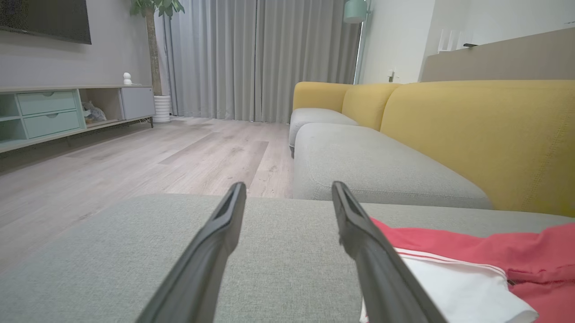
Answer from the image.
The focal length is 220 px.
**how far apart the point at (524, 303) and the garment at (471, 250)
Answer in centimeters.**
roughly 6.9 cm

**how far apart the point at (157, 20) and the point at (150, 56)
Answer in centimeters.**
roughly 78.5 cm

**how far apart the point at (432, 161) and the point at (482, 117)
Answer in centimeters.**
roughly 21.1 cm

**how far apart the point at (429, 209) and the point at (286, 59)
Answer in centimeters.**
roughly 343.0 cm

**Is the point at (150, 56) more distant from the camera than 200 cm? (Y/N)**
Y

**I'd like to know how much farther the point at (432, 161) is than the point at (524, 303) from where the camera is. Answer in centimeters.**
roughly 63.2 cm

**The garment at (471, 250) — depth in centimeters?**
roughly 25.5 cm

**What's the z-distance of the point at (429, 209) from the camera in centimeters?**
roughly 43.4 cm

